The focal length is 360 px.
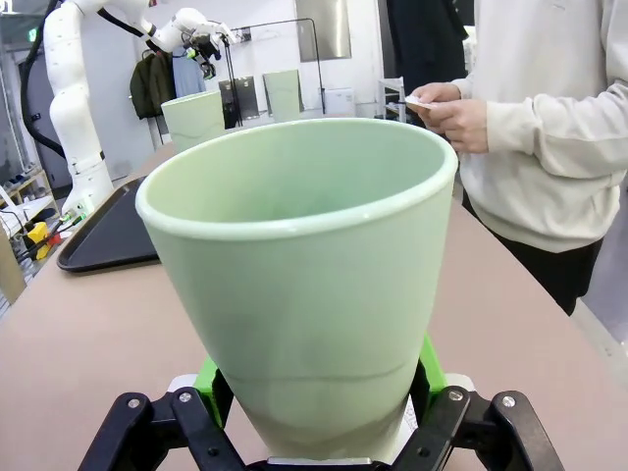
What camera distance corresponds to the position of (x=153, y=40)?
95.6 cm

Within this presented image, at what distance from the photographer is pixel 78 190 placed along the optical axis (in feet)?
2.687

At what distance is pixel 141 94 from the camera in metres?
3.441

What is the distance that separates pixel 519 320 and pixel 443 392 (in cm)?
19.9

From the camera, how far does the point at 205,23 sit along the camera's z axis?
0.940 metres

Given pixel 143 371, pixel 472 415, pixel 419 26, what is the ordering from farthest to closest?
pixel 419 26 > pixel 143 371 > pixel 472 415

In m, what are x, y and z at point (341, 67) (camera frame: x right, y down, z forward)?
(0.299, -2.144, 3.917)

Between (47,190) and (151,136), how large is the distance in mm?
1450

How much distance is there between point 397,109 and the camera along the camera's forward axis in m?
3.069

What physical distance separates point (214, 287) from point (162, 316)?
271 mm

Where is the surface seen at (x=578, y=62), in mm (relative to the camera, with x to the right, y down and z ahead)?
(364, -255, 350)

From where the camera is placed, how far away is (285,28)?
3548 mm

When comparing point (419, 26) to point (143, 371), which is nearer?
point (143, 371)

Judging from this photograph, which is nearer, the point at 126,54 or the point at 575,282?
the point at 575,282

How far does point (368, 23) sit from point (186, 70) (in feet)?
7.243

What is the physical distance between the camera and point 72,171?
0.797m

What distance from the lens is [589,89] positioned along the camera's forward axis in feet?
1.176

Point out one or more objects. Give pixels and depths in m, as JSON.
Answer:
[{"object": "pale green cup", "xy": [303, 286], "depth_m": 0.064}]
